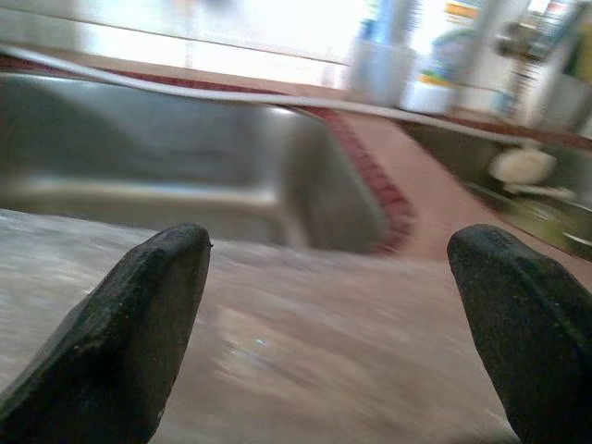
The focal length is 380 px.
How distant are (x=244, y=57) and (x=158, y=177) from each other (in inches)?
8.02

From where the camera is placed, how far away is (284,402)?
10.2 cm

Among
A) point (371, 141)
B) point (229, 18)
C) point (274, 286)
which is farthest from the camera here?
point (229, 18)

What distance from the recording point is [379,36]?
43.3cm

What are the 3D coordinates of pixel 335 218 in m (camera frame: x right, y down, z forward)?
(0.038, 0.002, 0.366)

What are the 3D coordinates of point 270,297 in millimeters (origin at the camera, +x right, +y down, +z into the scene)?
(-9, 29, 133)

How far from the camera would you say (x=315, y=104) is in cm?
45.1

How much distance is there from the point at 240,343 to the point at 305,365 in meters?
0.021

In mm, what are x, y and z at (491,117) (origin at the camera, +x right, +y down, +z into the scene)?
(306, -156, 581)

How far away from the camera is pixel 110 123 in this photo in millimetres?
446

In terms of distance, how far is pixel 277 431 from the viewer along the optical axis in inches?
3.74

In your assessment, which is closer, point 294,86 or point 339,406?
point 339,406

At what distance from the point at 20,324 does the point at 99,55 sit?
0.487 meters

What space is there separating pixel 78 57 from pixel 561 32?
0.621m

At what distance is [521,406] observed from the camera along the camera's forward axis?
0.237ft

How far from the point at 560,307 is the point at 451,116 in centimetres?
53.6

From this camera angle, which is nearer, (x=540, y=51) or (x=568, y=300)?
(x=568, y=300)

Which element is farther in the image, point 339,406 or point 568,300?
point 339,406

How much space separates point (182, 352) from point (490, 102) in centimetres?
65.7

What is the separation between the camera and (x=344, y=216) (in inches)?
13.51

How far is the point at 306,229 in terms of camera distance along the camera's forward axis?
1.465 feet

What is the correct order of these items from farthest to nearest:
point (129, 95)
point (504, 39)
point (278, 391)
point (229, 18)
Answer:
point (504, 39) > point (229, 18) > point (129, 95) > point (278, 391)

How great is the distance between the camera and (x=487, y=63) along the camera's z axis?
0.569 meters
